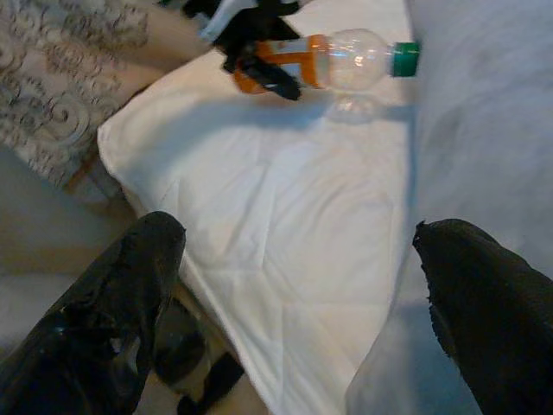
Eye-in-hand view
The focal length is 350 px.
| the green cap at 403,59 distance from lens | 287 mm |
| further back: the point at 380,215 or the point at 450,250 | the point at 380,215 |
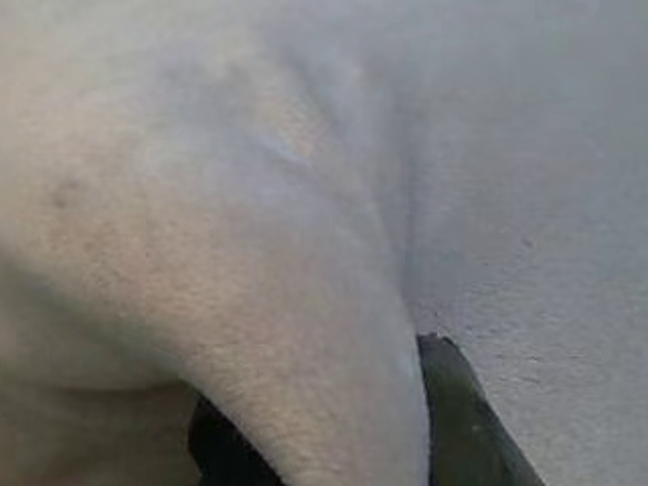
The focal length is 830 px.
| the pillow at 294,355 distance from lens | 61 mm |
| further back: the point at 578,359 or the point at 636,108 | the point at 636,108 |
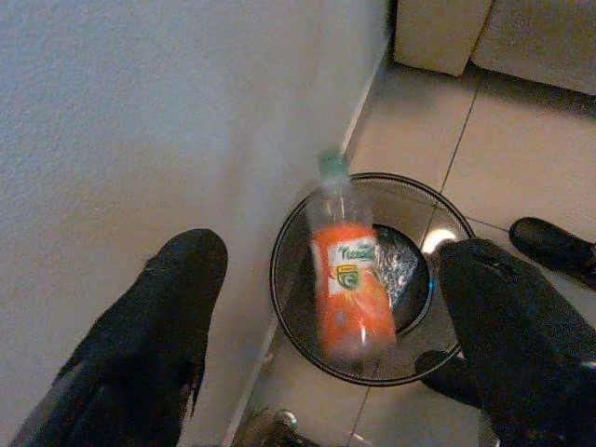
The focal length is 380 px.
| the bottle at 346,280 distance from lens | 390 mm |
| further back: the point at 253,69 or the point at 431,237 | the point at 431,237 |
